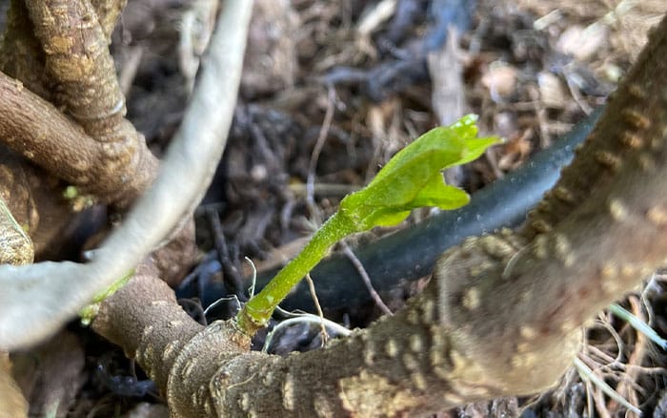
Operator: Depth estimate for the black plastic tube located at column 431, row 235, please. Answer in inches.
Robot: 11.1 inches
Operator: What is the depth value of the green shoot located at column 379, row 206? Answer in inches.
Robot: 7.9 inches
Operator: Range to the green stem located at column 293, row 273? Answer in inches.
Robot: 8.4 inches
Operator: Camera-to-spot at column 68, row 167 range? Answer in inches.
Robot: 9.8 inches
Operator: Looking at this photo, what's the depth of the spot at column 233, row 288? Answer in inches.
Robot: 11.4 inches
